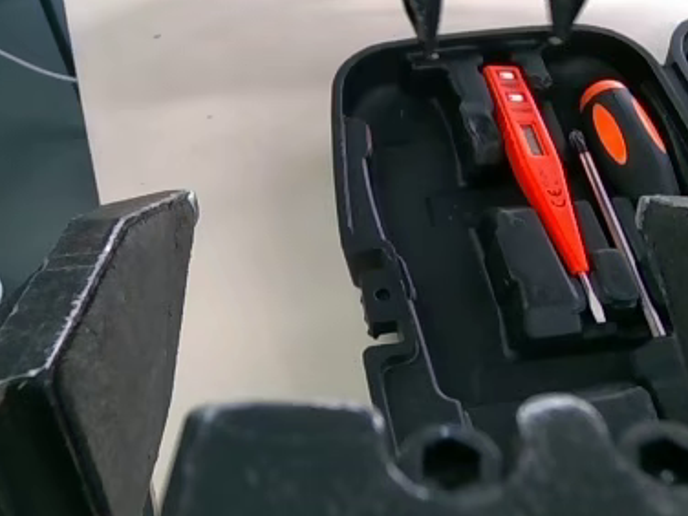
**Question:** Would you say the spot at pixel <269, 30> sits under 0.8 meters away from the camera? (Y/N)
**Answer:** Y.

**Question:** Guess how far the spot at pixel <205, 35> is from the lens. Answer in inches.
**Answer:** I'd say 13.2 inches.

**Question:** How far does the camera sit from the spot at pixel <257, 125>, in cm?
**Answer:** Roughly 30.1 centimeters from the viewpoint.

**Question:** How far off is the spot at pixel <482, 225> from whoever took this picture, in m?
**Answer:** It's about 0.257 meters away.

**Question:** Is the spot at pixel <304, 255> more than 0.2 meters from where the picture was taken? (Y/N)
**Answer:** Y.

